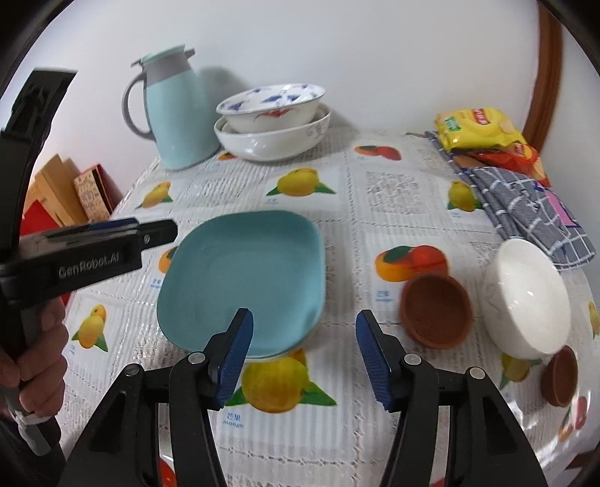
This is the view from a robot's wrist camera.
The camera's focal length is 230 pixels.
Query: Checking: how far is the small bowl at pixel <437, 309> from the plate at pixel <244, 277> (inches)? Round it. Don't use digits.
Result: Seven inches
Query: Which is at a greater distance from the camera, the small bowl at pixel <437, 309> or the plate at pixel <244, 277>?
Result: The plate
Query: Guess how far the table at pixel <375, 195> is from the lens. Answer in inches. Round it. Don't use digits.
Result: Eleven inches
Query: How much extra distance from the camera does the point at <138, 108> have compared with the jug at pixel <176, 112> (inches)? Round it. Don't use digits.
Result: Three inches
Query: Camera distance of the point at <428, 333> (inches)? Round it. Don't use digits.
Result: Seven inches
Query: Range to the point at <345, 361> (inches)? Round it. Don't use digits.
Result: Seven inches
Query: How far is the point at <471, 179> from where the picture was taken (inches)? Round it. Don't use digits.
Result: Eleven inches
